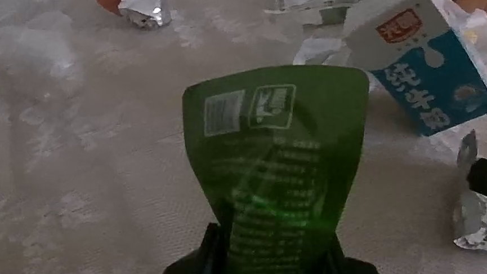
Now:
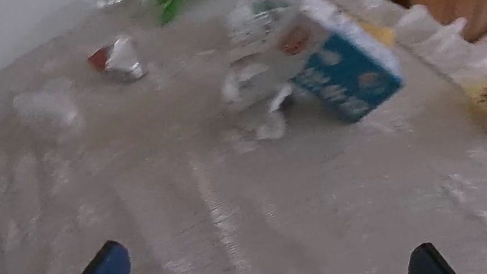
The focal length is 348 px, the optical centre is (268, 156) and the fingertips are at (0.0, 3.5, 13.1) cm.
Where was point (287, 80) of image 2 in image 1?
[370, 71]
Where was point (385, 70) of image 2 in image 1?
[484, 88]
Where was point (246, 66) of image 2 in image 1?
[307, 39]
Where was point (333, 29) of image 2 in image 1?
[449, 25]
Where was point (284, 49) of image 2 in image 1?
[380, 32]
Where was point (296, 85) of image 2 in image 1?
[379, 79]
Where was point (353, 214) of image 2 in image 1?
[424, 253]
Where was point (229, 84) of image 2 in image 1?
[298, 60]
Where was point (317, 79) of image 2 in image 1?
[406, 79]
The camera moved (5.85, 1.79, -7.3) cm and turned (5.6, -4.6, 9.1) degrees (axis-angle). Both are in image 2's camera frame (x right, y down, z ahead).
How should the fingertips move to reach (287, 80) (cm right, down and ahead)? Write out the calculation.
Same point in image 1: (370, 71)
Lens distortion: small
With the camera's turn undone = (370, 71) rotated by (-5.6, 4.6, -9.1) degrees = (386, 87)
Shift in x = 386 - 287 = 99 px
Pixels from centre = 386 - 268 = 118 px
Depth = (focal length * move right - pixels from centre * move ahead) / shift = (348 * 5.85 - 118 * (-7.3)) / 99 = (2035.8 - (-861.4)) / 99 = 2897.2 / 99 = 29.3 cm
Right of the camera = (x - centre x) * depth / focal length = (287 - 268) * 29.3 / 348 = 1.6 cm
Down from the camera = (y - centre y) * depth / focal length = (80 - 156) * 29.3 / 348 = -6.4 cm
Offset = (right, down, depth) - fingertips = (1.6, -6.4, 29.3) - (0.0, 3.5, 13.1) = (1.6, -9.9, 16.2) cm
Is that point where the fingertips would close? no
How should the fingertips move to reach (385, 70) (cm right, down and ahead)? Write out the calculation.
Same point in image 1: (484, 88)
Lens distortion: too large to triangulate
Depth ~ 25.8 cm
Right of the camera ~ 9.2 cm
Down from the camera ~ -6.7 cm
Offset = (right, down, depth) - fingertips = (9.2, -6.7, 25.8) - (0.0, 3.5, 13.1) = (9.2, -10.2, 12.7) cm
Is that point where the fingertips would close? no
